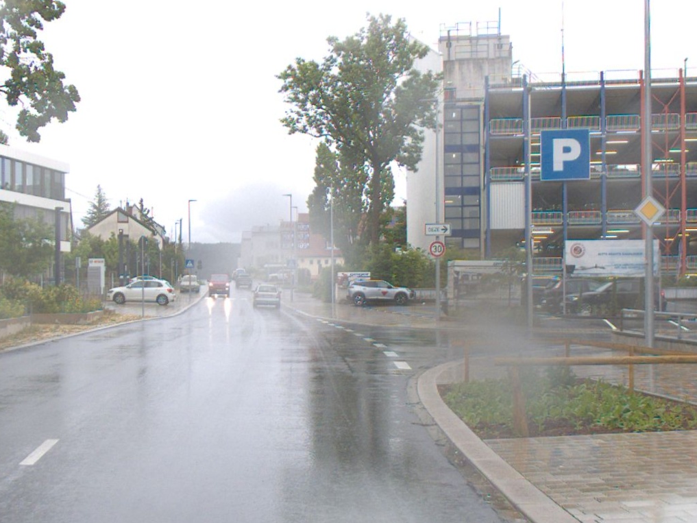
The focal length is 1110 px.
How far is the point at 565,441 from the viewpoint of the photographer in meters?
11.0

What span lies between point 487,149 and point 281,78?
15.2 meters

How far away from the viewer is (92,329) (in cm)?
3582

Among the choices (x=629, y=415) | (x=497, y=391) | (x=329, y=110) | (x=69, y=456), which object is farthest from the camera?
(x=329, y=110)

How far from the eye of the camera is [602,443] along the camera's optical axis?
10598 mm

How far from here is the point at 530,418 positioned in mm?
11473

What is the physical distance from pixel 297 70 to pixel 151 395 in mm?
64679

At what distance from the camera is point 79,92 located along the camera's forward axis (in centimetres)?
2416

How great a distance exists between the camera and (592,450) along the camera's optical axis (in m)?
10.2

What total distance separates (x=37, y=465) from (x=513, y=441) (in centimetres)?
446

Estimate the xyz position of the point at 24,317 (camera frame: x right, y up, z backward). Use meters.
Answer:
(-9.76, -1.59, -32.76)

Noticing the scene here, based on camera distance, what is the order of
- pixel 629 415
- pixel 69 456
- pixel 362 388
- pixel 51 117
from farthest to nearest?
pixel 362 388 > pixel 51 117 > pixel 629 415 > pixel 69 456

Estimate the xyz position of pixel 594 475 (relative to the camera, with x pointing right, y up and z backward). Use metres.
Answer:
(1.95, -1.62, -8.94)

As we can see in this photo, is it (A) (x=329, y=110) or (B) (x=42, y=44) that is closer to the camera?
(B) (x=42, y=44)

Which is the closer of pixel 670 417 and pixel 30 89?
pixel 670 417

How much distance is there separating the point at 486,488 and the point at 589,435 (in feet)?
8.99

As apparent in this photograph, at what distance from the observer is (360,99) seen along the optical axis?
72.1 m

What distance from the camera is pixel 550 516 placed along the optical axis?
24.4 ft

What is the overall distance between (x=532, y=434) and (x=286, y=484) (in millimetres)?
3544

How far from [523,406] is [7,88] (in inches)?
628

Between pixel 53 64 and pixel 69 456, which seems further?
pixel 53 64

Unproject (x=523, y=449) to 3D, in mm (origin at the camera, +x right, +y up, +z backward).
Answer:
(1619, -1670, -10398)

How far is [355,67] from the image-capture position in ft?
235
